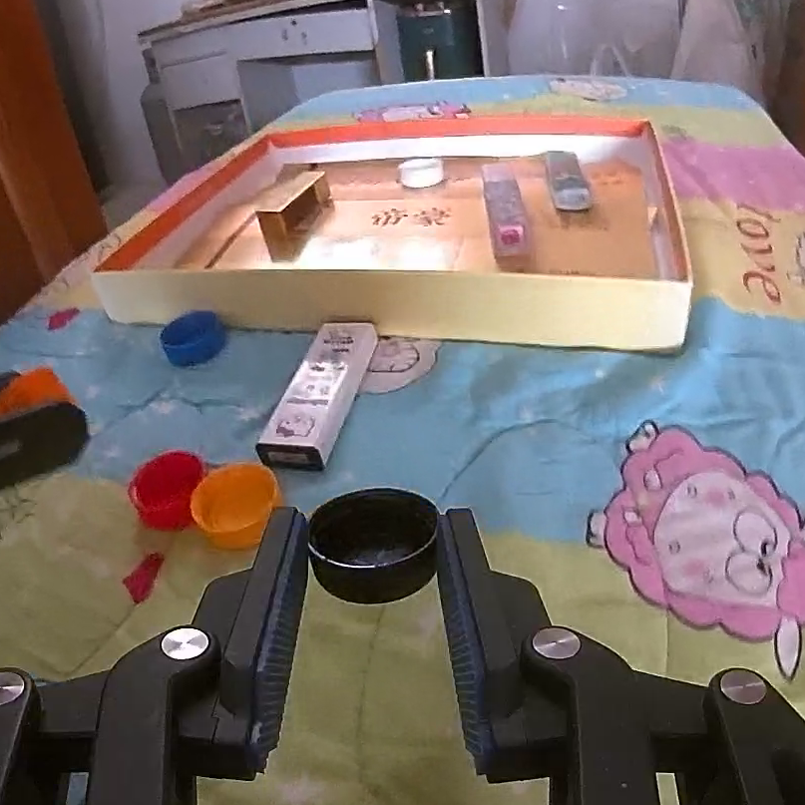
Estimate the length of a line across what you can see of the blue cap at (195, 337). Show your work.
Real span ~ 3.2 cm
Edges: (163, 354), (224, 324)
Span in pixels = sqrt((224 - 163)**2 + (354 - 324)**2) = 68 px
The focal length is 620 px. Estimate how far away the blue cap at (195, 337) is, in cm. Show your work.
Distance = focal length * real span / span in pixels = 620 * 3.2 / 68 = 29.2 cm
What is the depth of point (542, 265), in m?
0.297
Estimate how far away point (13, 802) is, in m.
0.047
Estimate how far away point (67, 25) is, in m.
2.418
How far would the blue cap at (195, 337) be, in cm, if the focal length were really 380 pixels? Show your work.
Distance = focal length * real span / span in pixels = 380 * 3.2 / 68 = 17.9 cm
